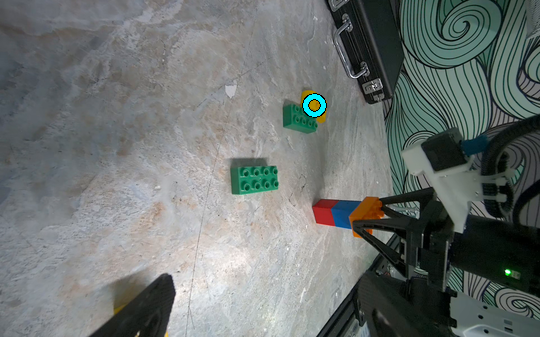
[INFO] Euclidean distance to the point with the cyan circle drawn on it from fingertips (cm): 30.2
